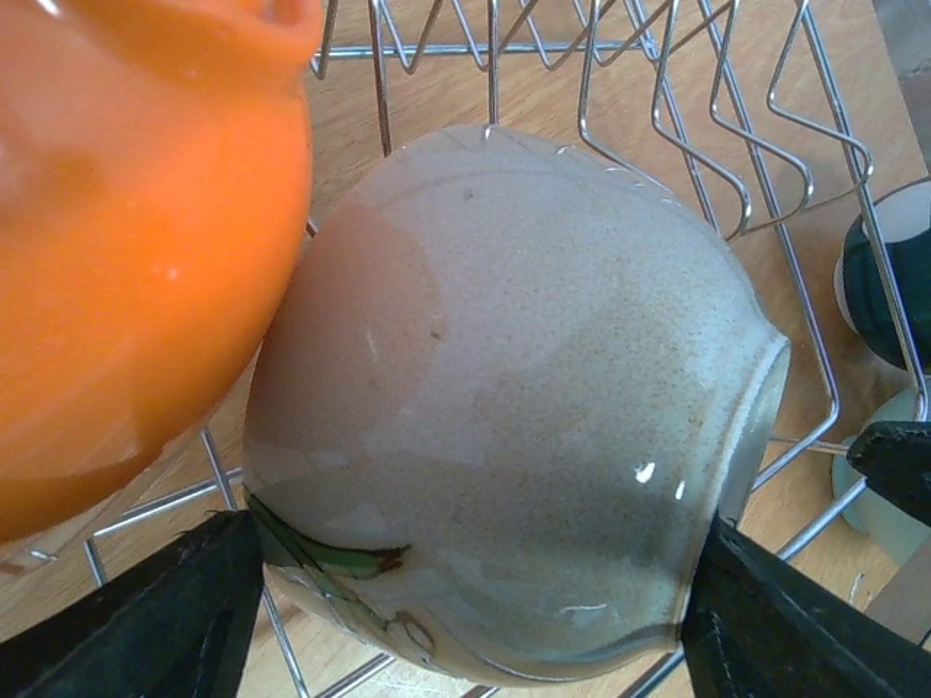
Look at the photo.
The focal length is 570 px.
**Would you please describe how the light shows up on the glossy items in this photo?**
The light leaves small, bright highlights and soft reflections on the glossy items.

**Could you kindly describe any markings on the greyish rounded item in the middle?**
It has fine brown speckles, along with a painted green leaf-like shape near its lower left.

**Starting from the current fingertip position, how should the arm move in the gripper frame to reach the speckled white bowl located at x=509, y=393? Report lengths in centimeters. Use signs: + is right and up and forward.**
(0.6, 3.3, -0.5)

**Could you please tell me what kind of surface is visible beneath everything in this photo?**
A light brown, wood-like surface is visible underneath.

